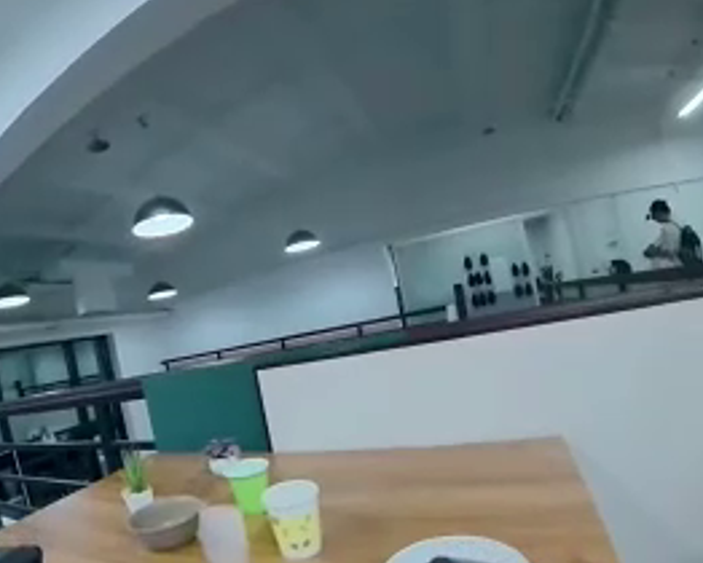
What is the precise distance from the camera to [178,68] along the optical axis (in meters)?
2.793

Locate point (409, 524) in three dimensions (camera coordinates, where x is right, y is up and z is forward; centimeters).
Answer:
(9.2, -31.6, 48.8)

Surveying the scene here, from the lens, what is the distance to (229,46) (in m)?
2.798

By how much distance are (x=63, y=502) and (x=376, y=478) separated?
687 mm

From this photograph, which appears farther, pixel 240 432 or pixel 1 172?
pixel 1 172

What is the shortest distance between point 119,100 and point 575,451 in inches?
139.48

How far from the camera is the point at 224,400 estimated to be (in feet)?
3.074

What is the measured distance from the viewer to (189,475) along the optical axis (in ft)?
2.517

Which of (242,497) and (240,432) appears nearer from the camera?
(242,497)

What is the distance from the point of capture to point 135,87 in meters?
2.771

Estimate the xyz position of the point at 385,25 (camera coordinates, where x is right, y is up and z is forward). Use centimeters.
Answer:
(34.3, 201.0, 309.8)

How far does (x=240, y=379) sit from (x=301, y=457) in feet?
0.797

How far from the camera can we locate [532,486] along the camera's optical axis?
1.764 feet

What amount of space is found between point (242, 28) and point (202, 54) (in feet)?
1.200

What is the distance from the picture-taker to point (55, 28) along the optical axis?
1.243 meters

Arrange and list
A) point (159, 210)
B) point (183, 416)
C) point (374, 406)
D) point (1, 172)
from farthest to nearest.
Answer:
1. point (159, 210)
2. point (1, 172)
3. point (183, 416)
4. point (374, 406)

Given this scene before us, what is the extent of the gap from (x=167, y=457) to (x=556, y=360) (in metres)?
0.947

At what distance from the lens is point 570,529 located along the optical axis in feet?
1.361

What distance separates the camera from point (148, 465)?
87.8 cm

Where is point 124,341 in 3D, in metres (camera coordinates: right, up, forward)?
(-2.875, -0.712, 4.560)

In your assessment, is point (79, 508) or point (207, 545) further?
point (79, 508)

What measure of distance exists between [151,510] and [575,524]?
0.592m

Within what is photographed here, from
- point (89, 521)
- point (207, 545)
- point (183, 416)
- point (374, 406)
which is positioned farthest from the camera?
point (183, 416)
